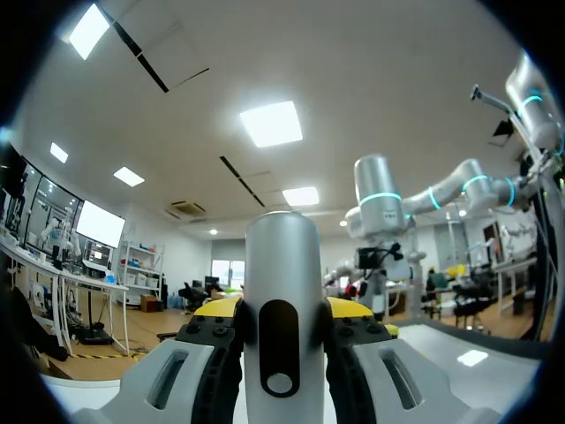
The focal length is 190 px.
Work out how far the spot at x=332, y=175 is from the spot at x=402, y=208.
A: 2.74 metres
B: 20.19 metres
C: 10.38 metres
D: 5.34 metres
A
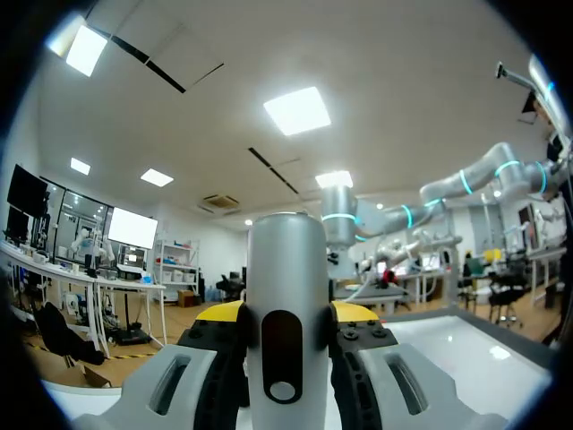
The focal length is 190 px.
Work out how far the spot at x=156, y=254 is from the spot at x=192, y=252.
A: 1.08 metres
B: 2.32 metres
A
